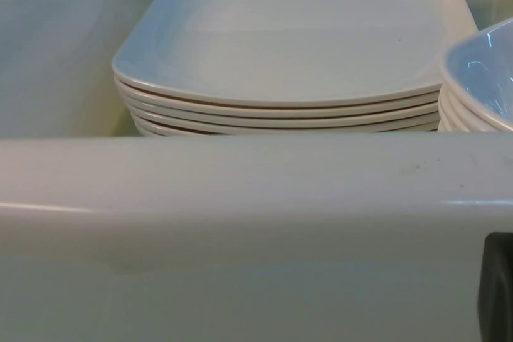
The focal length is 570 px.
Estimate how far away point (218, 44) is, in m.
0.408
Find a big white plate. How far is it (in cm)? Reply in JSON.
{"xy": [267, 32], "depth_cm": 42.5}
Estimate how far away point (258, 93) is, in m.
0.352
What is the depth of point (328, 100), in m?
0.313
